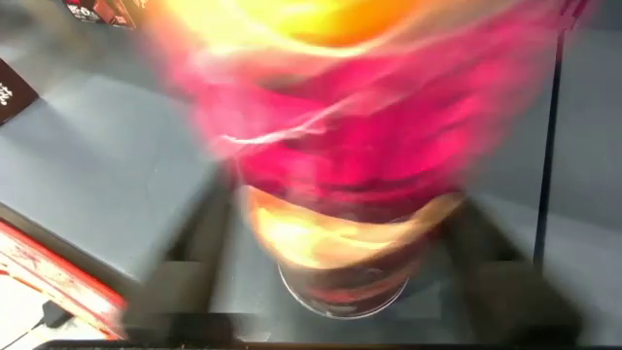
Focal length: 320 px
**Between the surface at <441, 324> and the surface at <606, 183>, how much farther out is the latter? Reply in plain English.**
The extra depth of the surface at <606, 183> over the surface at <441, 324> is 3.2 cm.

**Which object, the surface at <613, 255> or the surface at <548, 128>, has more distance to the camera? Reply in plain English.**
Of the surface at <613, 255> and the surface at <548, 128>, the one farther from the camera is the surface at <548, 128>.

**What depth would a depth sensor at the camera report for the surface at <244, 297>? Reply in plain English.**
The surface at <244, 297> appears at a camera distance of 16.6 cm.

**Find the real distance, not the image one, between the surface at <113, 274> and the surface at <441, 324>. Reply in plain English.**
The straight-line distance between the surface at <113, 274> and the surface at <441, 324> is 18.3 cm.

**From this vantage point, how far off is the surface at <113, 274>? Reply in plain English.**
Relative to the camera, the surface at <113, 274> sits at a depth of 18.7 cm.

